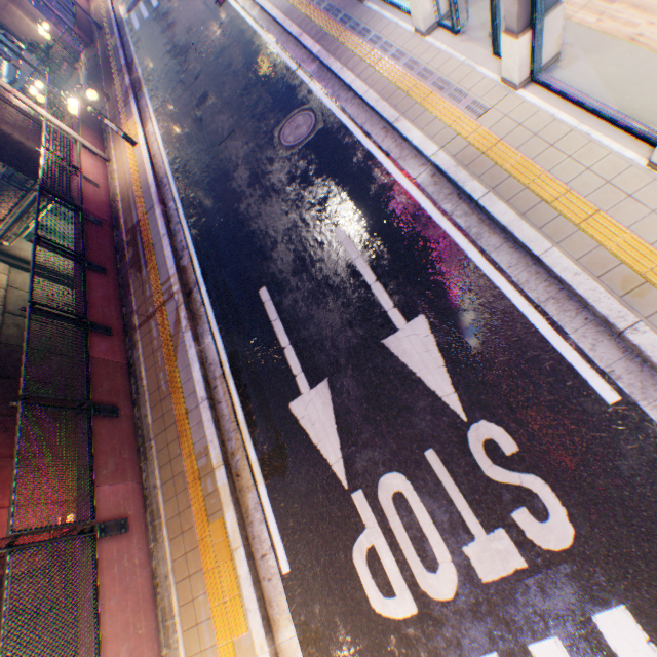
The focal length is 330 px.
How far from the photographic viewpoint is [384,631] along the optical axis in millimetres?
4297

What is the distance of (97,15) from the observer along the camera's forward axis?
2359 cm

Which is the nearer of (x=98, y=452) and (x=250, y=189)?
(x=98, y=452)

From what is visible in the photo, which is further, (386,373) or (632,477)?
(386,373)

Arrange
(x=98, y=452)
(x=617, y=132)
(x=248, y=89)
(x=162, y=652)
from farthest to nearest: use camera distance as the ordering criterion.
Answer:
(x=248, y=89) → (x=98, y=452) → (x=162, y=652) → (x=617, y=132)

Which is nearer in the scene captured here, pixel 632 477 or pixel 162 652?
pixel 632 477

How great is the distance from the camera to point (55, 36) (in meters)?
20.8

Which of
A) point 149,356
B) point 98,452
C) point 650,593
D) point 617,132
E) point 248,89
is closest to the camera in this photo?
point 650,593

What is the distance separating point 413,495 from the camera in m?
4.63

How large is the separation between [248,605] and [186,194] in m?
10.4

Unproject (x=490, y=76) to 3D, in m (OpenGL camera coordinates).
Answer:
(2.93, 4.56, -5.95)

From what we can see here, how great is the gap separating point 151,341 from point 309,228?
493 centimetres

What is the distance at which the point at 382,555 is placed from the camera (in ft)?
15.0

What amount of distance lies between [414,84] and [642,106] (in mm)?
3907

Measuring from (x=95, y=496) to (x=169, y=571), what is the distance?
6.20ft

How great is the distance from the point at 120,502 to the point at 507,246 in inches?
325

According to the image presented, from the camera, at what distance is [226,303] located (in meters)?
7.76

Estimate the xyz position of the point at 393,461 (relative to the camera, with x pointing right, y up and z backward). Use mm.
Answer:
(971, -1981, -4895)

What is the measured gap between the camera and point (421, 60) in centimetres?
689

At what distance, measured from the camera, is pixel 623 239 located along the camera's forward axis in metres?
4.19

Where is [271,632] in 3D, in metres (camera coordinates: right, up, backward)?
(-0.85, -4.54, -4.89)

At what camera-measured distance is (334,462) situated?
5.32 m

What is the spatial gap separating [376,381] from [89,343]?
6.65 m
